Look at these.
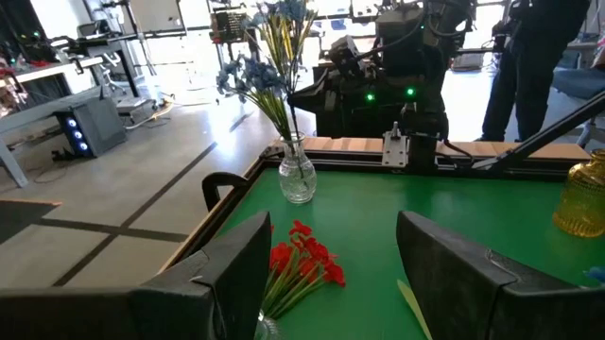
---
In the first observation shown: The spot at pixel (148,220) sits 2.03 m from the camera.
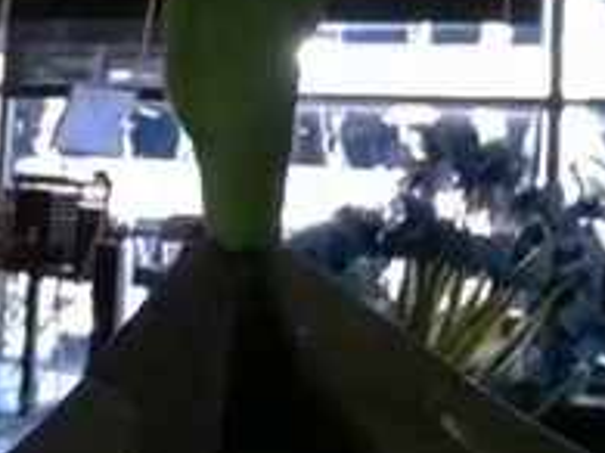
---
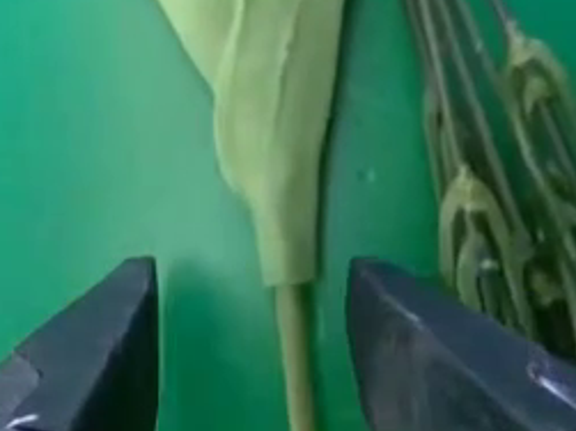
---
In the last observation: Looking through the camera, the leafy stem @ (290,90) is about 0.11 m away.
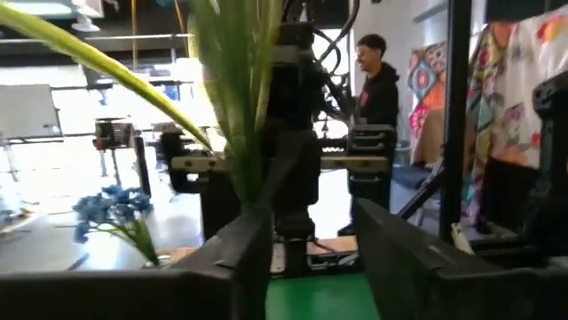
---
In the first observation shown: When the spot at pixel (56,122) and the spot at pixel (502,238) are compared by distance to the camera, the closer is the spot at pixel (502,238).
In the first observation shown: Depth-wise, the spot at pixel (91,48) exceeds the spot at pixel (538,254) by 2.90 m.
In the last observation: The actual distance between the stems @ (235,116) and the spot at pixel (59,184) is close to 5.50 m.
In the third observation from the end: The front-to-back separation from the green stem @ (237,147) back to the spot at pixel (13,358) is 4.78 m.
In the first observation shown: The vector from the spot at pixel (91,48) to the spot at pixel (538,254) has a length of 4.24 m.
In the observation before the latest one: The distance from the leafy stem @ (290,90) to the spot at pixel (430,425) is 0.05 m.
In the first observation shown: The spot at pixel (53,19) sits 3.41 m from the camera.
